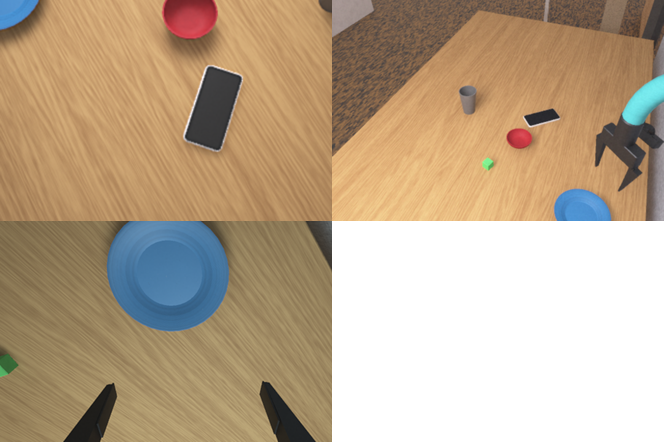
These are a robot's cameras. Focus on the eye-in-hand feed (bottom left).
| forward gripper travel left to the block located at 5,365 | 231 mm. |
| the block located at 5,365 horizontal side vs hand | Left. |
